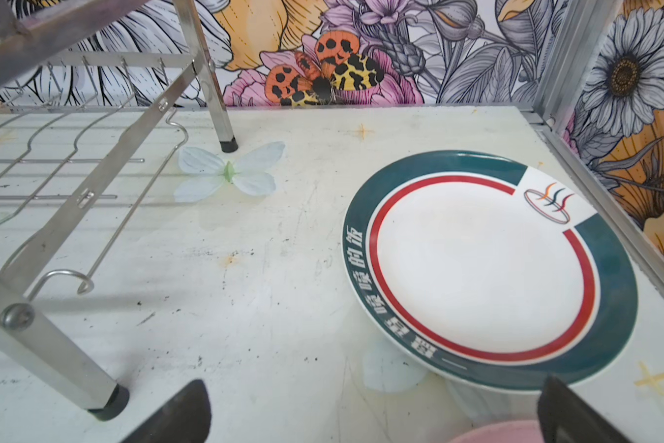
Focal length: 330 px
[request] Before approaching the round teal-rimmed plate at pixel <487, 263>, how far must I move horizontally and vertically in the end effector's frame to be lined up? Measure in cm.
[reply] Right: 8.2 cm, down: 5.8 cm
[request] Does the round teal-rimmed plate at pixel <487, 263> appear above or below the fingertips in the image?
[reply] Above
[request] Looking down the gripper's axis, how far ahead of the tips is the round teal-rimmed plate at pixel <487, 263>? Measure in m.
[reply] ~0.139 m
